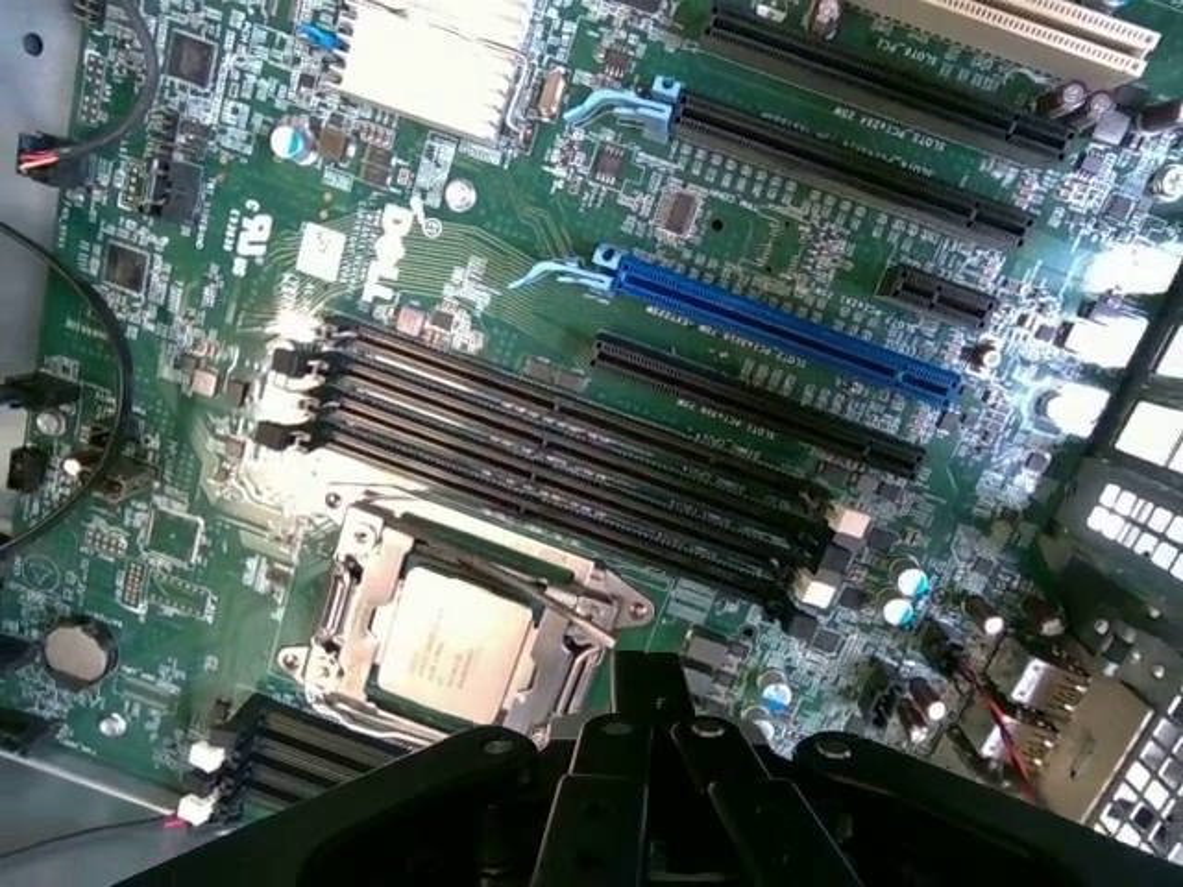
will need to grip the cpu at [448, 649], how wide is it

Approx. 1.7 inches.

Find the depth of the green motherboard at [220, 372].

Approx. 8.1 inches.

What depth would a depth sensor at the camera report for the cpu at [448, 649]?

Approx. 8.3 inches.

